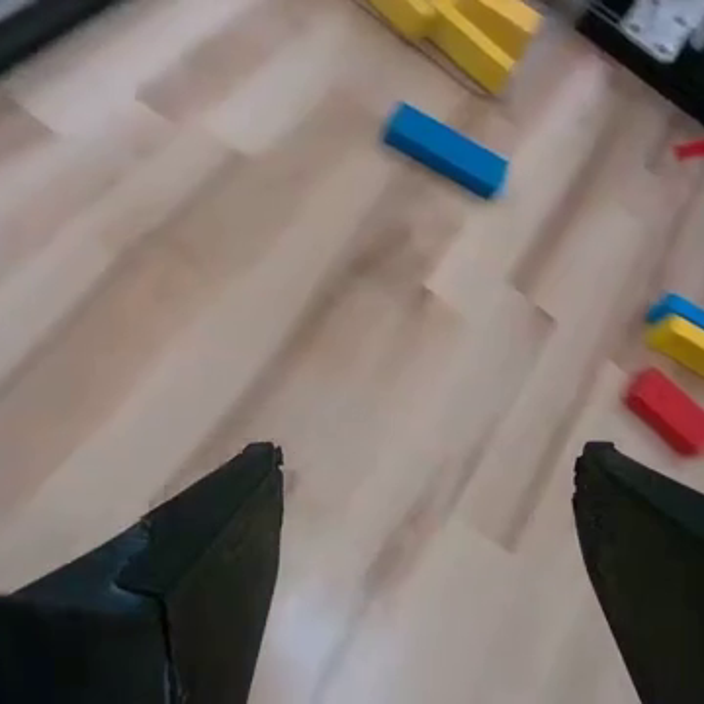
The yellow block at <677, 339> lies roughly 380 mm from the fingertips.
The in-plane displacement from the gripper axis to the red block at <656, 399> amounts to 174 mm to the right and 112 mm down.
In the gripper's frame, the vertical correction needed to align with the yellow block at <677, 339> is 80 mm down.
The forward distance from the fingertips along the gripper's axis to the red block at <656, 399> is 284 mm.
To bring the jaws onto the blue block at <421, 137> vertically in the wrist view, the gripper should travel 49 mm up.
